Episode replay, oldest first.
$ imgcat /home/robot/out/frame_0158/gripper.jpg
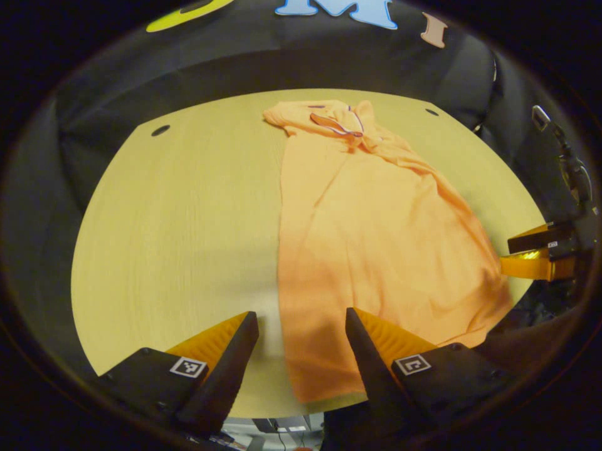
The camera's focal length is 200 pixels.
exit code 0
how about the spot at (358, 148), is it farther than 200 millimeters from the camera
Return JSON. {"answer": true}
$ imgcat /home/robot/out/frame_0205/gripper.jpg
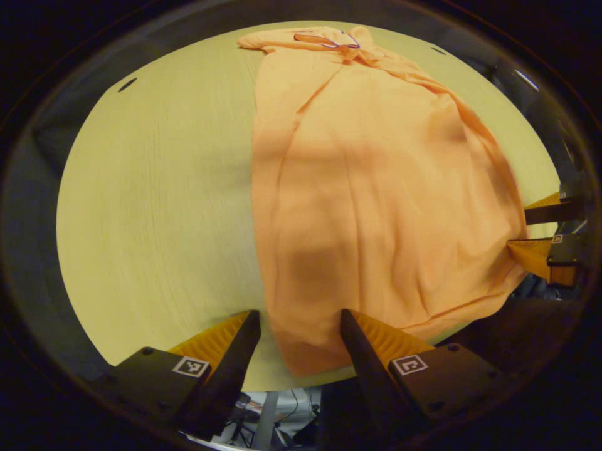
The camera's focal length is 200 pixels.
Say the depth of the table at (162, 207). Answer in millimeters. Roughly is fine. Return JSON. {"answer_mm": 146}
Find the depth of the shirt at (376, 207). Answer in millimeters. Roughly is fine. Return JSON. {"answer_mm": 152}
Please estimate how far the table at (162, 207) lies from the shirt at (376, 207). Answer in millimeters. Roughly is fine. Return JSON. {"answer_mm": 182}
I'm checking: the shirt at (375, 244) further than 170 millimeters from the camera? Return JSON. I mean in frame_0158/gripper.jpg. {"answer": true}
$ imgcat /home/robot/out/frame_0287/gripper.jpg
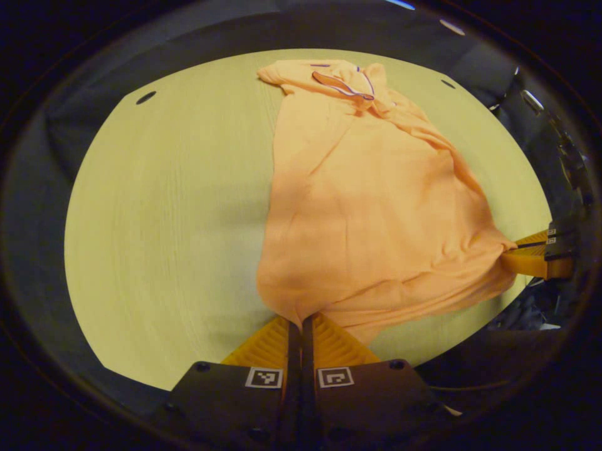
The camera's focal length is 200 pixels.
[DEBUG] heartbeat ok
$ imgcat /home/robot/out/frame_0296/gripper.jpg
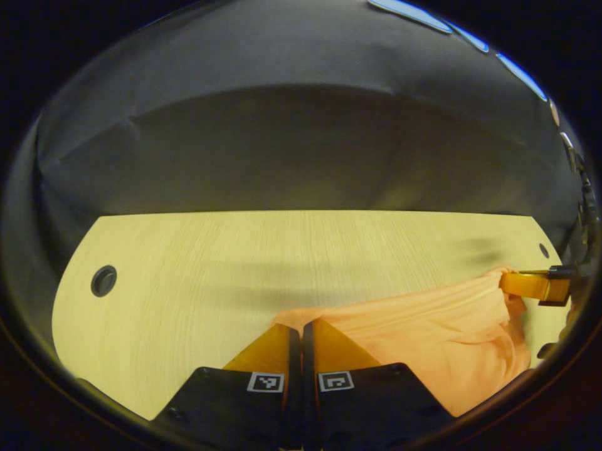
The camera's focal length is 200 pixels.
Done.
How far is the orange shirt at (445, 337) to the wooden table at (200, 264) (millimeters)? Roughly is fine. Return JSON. {"answer_mm": 321}
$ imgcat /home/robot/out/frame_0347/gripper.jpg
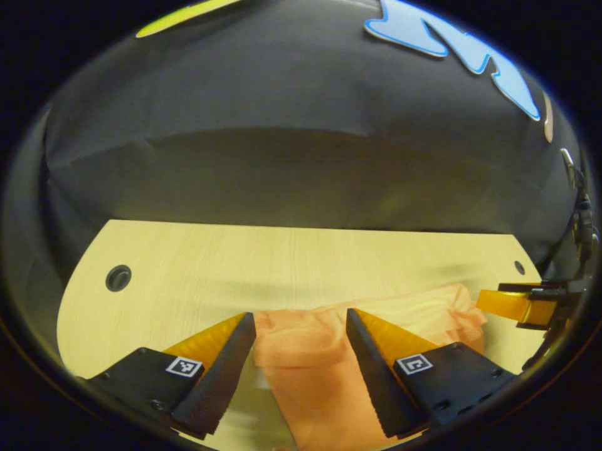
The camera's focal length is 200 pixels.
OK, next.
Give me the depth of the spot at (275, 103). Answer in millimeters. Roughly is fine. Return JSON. {"answer_mm": 210}
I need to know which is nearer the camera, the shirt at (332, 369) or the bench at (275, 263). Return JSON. {"answer": "shirt"}
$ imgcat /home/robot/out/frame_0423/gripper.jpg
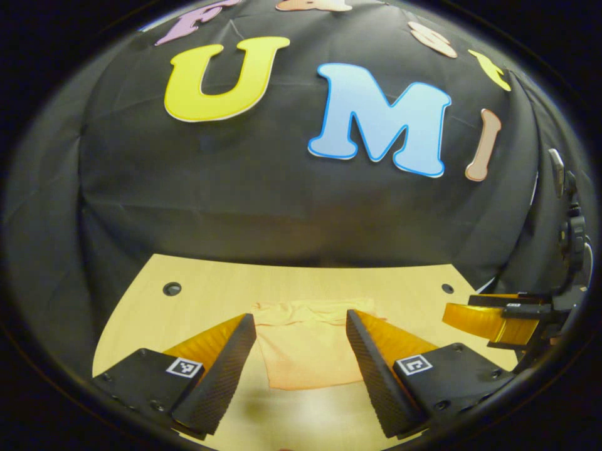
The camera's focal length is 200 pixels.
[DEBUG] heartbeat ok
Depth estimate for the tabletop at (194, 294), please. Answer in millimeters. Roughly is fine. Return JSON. {"answer_mm": 506}
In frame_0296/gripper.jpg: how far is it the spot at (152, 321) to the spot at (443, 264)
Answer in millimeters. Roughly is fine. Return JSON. {"answer_mm": 409}
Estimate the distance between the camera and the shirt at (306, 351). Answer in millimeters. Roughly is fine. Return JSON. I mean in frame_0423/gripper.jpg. {"answer_mm": 365}
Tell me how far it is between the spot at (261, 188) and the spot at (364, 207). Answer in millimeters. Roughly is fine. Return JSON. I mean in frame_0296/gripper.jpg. {"answer_mm": 168}
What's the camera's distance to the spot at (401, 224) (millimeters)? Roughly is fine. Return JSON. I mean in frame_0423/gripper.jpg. {"answer_mm": 594}
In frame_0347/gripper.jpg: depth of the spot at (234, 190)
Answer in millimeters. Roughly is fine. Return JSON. {"answer_mm": 306}
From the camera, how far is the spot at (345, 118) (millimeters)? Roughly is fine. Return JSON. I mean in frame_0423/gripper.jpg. {"answer_mm": 421}
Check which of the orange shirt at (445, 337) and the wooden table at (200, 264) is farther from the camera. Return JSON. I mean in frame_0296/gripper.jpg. {"answer": "wooden table"}
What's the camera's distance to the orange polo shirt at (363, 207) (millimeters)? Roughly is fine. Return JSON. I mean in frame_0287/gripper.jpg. {"answer_mm": 209}
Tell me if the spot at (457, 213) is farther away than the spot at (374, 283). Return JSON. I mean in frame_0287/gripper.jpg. {"answer": true}
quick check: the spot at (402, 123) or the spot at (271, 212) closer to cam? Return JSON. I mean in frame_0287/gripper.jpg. {"answer": "spot at (271, 212)"}
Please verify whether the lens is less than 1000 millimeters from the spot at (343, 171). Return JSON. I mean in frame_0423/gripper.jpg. {"answer": true}
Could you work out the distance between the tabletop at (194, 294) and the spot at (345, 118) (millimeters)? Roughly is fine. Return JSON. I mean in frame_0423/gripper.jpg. {"answer_mm": 690}
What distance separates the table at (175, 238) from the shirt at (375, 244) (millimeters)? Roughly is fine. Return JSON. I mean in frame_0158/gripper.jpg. {"answer_mm": 255}
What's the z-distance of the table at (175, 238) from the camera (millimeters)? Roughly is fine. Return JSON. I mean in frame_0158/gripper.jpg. {"answer_mm": 230}
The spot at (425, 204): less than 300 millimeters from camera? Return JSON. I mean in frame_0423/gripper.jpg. {"answer": false}
